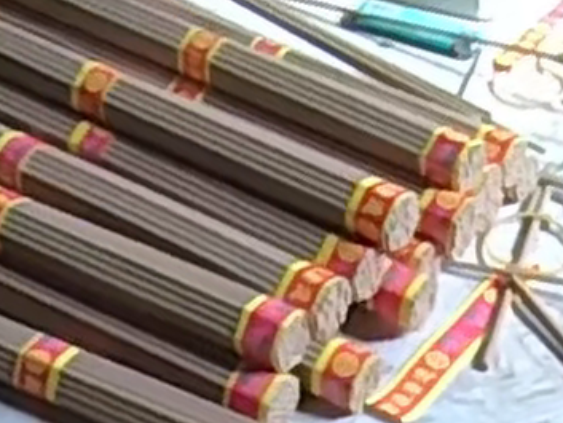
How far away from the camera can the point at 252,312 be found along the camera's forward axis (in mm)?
487

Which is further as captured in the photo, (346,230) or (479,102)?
(479,102)

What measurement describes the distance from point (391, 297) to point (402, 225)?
0.126 feet

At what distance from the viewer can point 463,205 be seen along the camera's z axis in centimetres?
53.9

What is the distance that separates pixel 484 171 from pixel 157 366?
17.3 centimetres

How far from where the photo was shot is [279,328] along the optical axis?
0.48 meters

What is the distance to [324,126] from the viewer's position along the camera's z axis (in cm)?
58.3

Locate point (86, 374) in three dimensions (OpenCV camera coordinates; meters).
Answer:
(-0.078, 0.066, 0.500)

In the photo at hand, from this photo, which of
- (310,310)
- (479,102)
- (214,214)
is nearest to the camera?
(310,310)

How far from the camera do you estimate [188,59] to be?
0.61 m

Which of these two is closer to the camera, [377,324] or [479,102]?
[377,324]

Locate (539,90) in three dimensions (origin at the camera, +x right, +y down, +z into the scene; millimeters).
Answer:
(148, -70, 692)

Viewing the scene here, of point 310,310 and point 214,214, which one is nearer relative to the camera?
point 310,310

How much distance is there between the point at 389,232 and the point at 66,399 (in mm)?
147

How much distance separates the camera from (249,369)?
491mm

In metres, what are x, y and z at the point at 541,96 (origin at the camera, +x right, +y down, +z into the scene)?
(0.148, -0.066, 0.690)

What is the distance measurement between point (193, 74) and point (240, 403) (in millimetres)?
192

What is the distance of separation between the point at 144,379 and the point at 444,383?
12.6 cm

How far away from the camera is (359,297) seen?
20.18 inches

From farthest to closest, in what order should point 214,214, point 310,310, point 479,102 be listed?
point 479,102
point 214,214
point 310,310

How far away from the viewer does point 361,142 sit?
57.0cm

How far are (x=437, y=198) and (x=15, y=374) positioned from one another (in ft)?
0.64

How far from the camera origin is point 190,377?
498 millimetres
